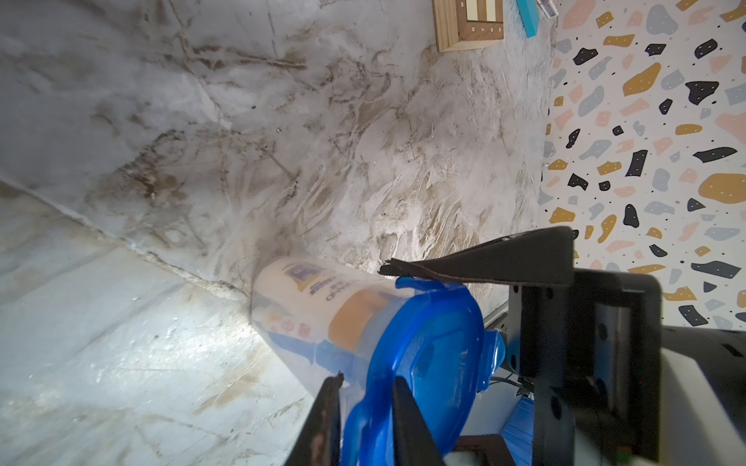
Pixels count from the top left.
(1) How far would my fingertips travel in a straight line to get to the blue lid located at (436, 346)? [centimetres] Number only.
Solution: 3.6
